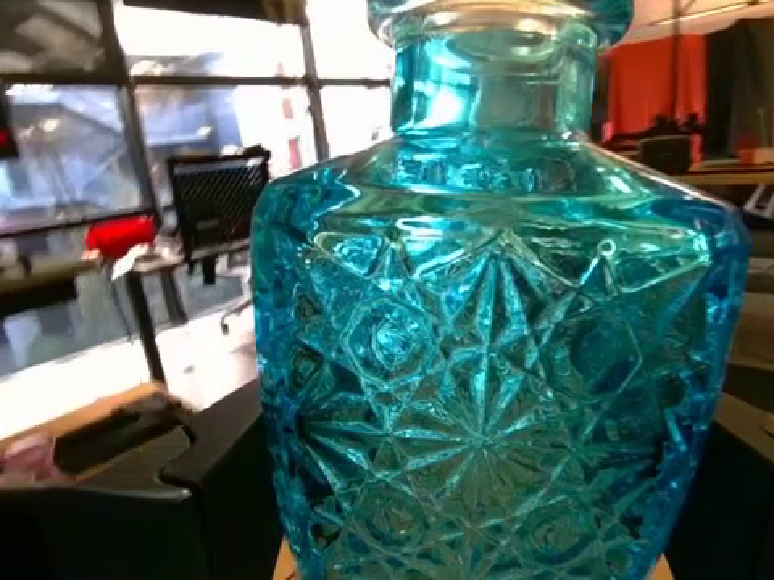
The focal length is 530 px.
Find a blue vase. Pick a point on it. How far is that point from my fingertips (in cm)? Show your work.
Where the fingertips would meet: at (461, 381), depth ≈ 10.9 cm
Blue vase: at (500, 279), depth ≈ 6.7 cm
Ahead = object depth − fingertip depth = 6.7 − 10.9 = -4.2 cm
Right of the fingertips ≈ 0.1 cm
Down from the fingertips ≈ -2.0 cm
Total distance = √(ahead² + right² + down²) = √((-4.2)² + 0.1² + (-2.0)²) = 4.7 cm
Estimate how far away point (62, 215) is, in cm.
324.1
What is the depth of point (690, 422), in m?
0.071
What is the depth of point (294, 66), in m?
4.273
